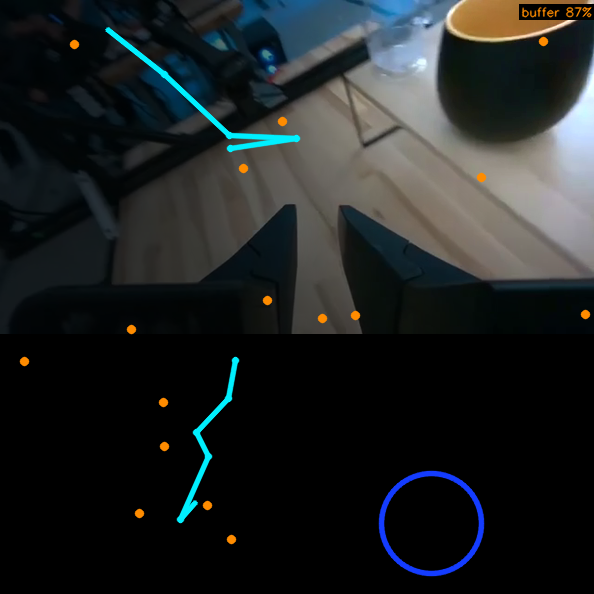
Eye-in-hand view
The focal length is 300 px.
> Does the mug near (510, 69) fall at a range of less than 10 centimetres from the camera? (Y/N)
N
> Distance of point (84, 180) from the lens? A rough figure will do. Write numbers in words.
sixty-two centimetres
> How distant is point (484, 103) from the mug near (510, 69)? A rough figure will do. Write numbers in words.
three centimetres
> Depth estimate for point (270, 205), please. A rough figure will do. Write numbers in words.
fifty-two centimetres
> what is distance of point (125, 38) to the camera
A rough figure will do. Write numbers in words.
one hundred sixty-eight centimetres
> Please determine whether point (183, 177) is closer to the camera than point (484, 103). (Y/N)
N
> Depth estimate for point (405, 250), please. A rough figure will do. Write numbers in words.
seven centimetres
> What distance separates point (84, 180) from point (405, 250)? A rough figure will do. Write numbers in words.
seventy-two centimetres
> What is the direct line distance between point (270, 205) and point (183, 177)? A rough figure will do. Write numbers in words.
twenty-five centimetres
